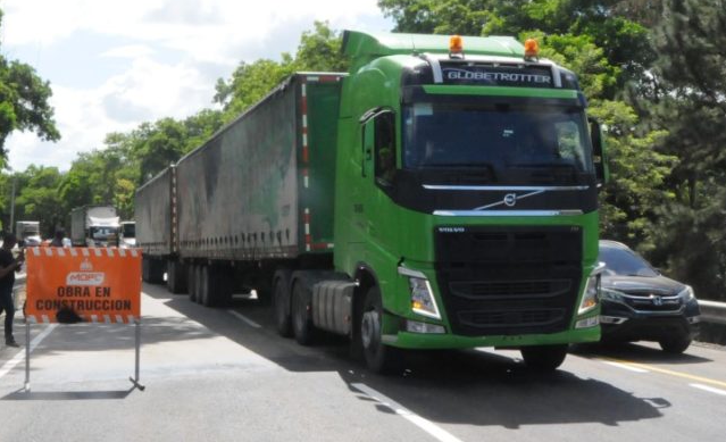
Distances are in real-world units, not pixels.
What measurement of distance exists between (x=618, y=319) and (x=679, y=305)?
1040 mm

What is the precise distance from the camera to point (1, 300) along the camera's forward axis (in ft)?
55.6

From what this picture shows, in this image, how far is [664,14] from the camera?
32670mm

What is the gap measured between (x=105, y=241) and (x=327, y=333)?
42893 millimetres

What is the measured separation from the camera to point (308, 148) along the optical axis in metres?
14.5

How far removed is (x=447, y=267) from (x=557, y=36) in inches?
1159

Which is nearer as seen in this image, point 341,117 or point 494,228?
point 494,228

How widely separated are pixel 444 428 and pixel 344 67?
43051mm

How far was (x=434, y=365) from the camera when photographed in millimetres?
13266

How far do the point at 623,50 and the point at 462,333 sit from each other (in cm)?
3593

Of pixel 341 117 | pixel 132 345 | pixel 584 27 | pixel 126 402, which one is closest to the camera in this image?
pixel 126 402

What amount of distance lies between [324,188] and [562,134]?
4004 mm

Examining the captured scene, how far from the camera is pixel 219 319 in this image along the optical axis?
21.3m

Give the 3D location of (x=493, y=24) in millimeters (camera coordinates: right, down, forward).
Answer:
(5103, -7711, 43706)

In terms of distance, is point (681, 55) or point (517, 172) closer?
point (517, 172)

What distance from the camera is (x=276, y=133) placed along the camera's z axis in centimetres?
1606

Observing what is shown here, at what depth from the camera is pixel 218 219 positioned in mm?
22198

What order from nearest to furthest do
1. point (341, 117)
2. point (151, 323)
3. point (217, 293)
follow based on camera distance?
point (341, 117), point (151, 323), point (217, 293)

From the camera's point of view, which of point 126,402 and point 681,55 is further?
point 681,55

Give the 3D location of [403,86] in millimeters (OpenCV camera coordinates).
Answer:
(412, -1360, 11254)

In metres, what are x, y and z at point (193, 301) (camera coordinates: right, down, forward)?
(-4.18, 2.00, 27.21)

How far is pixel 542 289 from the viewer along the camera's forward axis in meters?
11.1

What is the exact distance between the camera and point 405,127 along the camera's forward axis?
36.6 feet
